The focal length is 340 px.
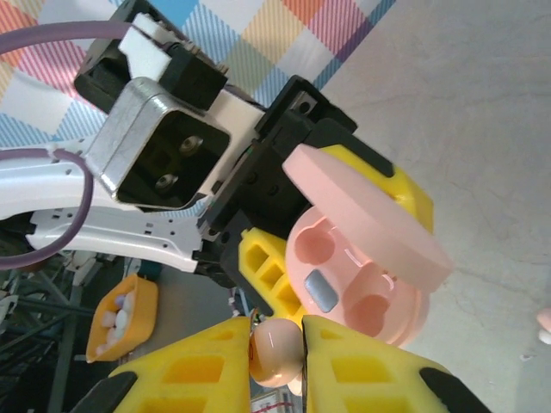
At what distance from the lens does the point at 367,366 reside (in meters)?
0.069

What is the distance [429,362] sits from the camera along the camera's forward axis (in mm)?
66

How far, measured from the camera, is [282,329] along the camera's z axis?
0.271 ft

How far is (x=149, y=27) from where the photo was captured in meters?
0.130

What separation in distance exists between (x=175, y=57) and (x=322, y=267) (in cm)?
9.4

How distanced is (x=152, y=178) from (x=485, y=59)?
0.446 m

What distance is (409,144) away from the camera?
44.2 cm

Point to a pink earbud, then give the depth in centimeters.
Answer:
(276,346), 8.0 centimeters

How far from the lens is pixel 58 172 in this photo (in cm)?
28.6

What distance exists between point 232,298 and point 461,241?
376 millimetres

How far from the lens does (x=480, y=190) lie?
353mm

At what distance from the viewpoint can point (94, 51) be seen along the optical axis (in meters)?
0.187

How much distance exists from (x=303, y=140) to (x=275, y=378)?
98 millimetres

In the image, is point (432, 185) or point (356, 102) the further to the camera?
point (356, 102)

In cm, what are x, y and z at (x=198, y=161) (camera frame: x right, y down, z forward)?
(-2.9, -1.8, 13.4)

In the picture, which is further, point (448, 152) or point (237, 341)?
point (448, 152)

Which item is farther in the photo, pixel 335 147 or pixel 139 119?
pixel 335 147

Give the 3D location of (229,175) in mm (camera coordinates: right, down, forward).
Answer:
(-22, -17, 178)
